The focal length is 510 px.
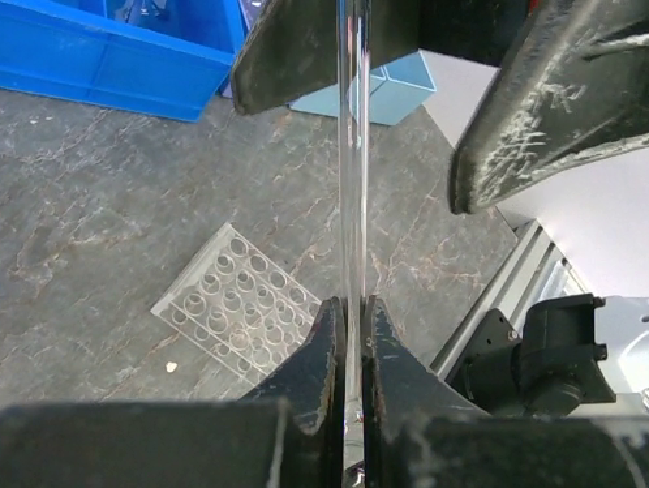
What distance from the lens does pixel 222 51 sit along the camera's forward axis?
0.374 meters

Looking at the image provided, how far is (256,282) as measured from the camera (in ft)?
1.347

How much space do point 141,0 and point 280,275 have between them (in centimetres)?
27.0

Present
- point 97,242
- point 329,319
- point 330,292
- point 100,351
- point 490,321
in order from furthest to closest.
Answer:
1. point 490,321
2. point 330,292
3. point 97,242
4. point 100,351
5. point 329,319

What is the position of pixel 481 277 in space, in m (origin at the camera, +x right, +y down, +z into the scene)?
(0.184, 0.039, 0.585)

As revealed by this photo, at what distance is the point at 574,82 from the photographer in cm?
9.6

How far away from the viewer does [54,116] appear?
375 millimetres

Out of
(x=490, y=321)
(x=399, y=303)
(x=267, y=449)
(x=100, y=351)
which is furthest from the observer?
(x=490, y=321)

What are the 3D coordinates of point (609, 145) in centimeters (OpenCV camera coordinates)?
(6.3, -2.2, 10.9)

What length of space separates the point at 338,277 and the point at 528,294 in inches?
11.57

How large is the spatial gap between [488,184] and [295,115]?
44.5 cm

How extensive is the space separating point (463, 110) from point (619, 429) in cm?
69.1

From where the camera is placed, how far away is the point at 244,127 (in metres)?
0.472

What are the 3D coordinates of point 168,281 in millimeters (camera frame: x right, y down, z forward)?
(-110, 27, 373)

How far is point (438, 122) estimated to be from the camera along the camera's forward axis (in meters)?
0.670

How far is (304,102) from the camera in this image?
1.660 ft

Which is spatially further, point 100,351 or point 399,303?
point 399,303

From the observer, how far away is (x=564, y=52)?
0.290 feet

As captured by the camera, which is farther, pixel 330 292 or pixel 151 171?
pixel 330 292

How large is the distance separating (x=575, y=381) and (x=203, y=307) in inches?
11.32

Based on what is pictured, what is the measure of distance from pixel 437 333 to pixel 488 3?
0.393 meters

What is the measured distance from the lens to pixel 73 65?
1.164 feet

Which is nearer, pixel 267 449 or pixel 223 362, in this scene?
pixel 267 449
